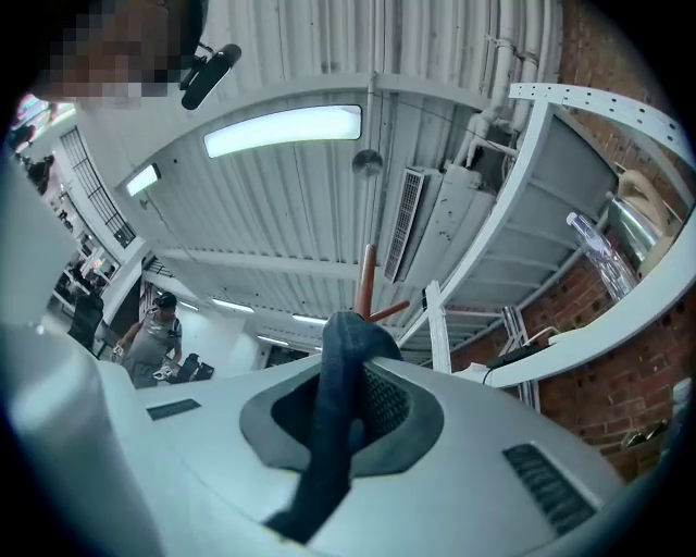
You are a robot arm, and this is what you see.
Depth-wise, of the point at (303, 318) and the point at (253, 259), the nearer is the point at (253, 259).
The z-distance from the camera to the point at (333, 273) is 2.2 m.
As the crow flies, the point at (253, 259) to the point at (445, 231) is 2.5 m.
